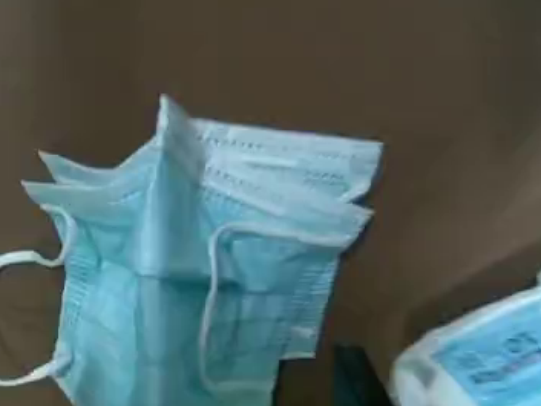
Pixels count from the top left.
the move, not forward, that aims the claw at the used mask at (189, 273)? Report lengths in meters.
Shift 0.005 m right and 0.010 m up.
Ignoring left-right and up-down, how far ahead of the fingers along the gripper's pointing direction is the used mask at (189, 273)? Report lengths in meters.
0.039 m ahead.
